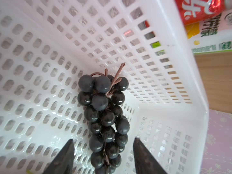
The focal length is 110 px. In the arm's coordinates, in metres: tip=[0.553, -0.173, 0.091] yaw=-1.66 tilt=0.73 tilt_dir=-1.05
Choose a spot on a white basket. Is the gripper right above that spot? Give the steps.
White basket: pixel (184, 70)
Spot straight below the gripper: (75, 118)
Offset right in the image ≈ 0.071 m
Offset up in the image ≈ 0.060 m
Image right, in the arm's axes = (cos(yaw), sin(yaw)) = (cos(-1.66), sin(-1.66)) = (-0.089, -0.996)
Image up, in the arm's axes = (-sin(yaw), cos(yaw)) = (0.996, -0.089)
Move = offset right * image right + offset up * image up = 0.071 * (-0.089, -0.996) + 0.060 * (0.996, -0.089) = (0.053, -0.076) m
Goal = tip + move = (0.553, -0.173) + (0.053, -0.076) = (0.606, -0.249) m
Length of the move = sqrt(0.053^2 + (-0.076)^2) = 0.093 m
Lined up (within 0.02 m)? 0.093 >= 0.02, so no
